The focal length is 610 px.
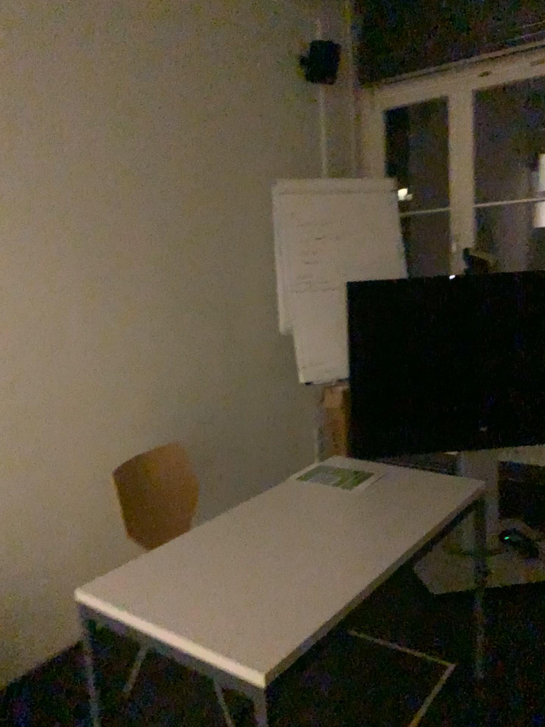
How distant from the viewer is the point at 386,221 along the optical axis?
3363 mm

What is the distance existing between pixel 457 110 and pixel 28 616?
147 inches

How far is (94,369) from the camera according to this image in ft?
8.30

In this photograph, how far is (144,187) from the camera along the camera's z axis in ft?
8.90

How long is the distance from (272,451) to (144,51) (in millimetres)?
2195

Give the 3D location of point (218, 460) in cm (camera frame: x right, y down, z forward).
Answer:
(-28, 56, 323)

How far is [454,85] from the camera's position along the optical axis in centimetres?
393

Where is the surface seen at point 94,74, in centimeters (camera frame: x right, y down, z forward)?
(-72, -114, 246)

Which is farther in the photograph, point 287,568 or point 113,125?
point 113,125

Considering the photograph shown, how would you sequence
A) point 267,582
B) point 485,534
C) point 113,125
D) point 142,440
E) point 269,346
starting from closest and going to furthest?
point 267,582 → point 113,125 → point 142,440 → point 485,534 → point 269,346

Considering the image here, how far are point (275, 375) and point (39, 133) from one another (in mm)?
1864

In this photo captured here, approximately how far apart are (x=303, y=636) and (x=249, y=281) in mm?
2377

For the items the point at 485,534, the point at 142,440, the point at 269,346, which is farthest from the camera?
the point at 269,346

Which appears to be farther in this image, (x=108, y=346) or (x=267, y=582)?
(x=108, y=346)

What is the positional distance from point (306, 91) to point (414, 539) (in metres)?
3.02

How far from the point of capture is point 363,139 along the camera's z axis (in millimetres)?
4270

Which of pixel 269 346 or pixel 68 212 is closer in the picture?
pixel 68 212

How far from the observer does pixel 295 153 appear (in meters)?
3.70

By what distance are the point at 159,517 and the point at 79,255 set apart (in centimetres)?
108

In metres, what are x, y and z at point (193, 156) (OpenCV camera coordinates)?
(-0.38, -0.97, 2.96)

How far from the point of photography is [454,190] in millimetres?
4027

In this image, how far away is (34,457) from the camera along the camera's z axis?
2316 millimetres

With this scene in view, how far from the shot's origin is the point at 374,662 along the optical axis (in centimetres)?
225
